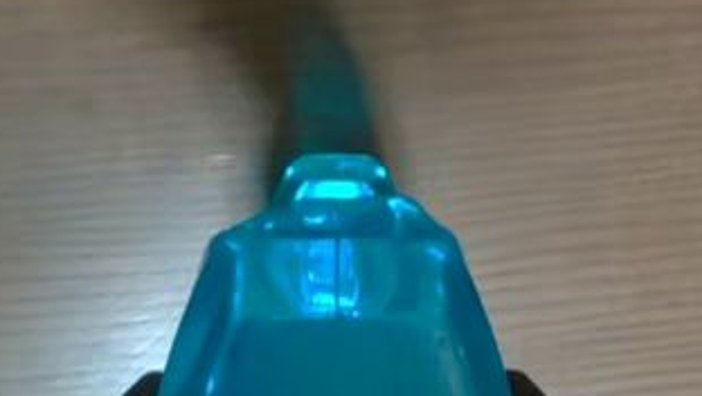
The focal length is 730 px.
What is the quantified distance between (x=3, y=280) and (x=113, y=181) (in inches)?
1.57

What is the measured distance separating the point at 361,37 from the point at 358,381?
0.14 m

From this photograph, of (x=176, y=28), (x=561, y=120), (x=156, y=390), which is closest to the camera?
(x=156, y=390)

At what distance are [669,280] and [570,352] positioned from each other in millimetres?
37

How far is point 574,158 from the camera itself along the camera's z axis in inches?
8.34

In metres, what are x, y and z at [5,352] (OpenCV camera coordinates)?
(-0.094, 0.042, 0.195)

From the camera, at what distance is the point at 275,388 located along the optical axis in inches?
2.87

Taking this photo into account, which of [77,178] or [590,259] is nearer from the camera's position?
[77,178]

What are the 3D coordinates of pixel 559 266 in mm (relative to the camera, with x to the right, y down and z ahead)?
(60, 20, 218)

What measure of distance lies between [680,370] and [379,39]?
0.14m

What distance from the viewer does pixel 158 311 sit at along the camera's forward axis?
20.0 cm

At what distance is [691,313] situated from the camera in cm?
22.8

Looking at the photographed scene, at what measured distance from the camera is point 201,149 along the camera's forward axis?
7.65 inches

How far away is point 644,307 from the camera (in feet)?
0.74

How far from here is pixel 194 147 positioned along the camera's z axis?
19.4 centimetres

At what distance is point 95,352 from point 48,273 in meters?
0.03

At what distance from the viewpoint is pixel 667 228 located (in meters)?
0.22

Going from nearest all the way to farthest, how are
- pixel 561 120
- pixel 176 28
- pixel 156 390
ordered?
pixel 156 390 → pixel 176 28 → pixel 561 120

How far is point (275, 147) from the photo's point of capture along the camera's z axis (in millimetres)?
197

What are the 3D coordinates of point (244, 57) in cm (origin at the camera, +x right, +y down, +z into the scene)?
(-2.9, -3.7, 19.2)

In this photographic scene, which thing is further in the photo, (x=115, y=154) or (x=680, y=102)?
(x=680, y=102)

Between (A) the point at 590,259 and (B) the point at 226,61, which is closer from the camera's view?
(B) the point at 226,61
